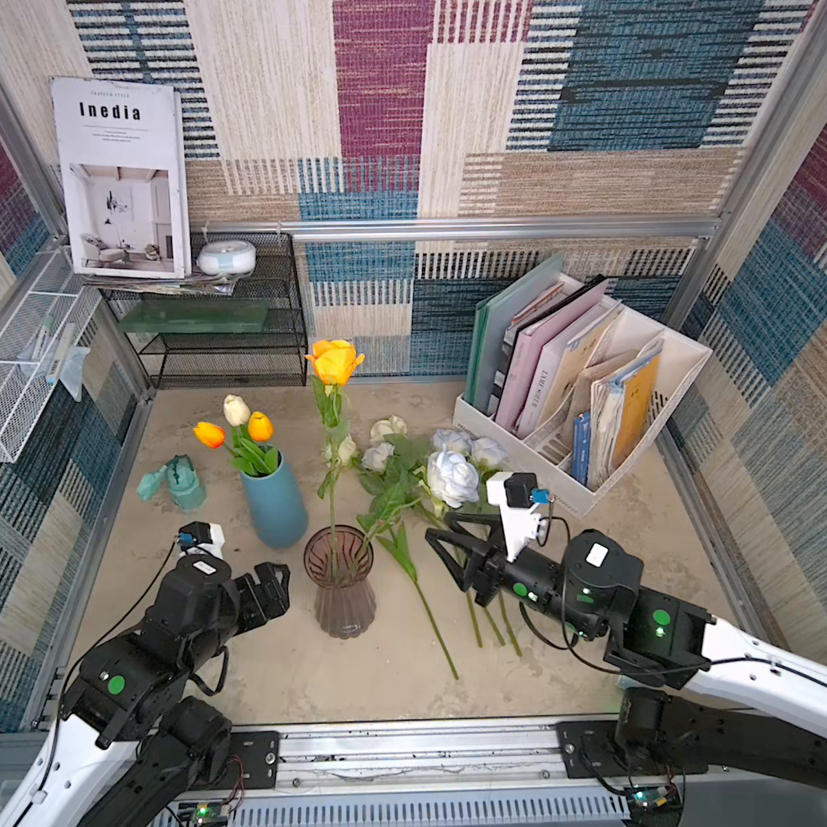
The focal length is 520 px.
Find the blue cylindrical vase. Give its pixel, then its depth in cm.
(273, 497), 81.3 cm
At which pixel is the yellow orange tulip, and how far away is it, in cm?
(260, 427), 72.2 cm
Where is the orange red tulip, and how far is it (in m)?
(213, 435), 0.743 m
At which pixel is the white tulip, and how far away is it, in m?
(236, 411), 0.746 m
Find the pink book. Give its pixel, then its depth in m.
(510, 407), 0.996 m
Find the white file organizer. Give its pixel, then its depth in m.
(573, 390), 1.008 m
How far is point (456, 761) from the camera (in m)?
0.755
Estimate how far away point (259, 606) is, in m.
0.627
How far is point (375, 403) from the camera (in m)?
1.193
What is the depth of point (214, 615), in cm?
54.5
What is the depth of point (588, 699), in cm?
80.4
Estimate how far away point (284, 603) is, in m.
0.644
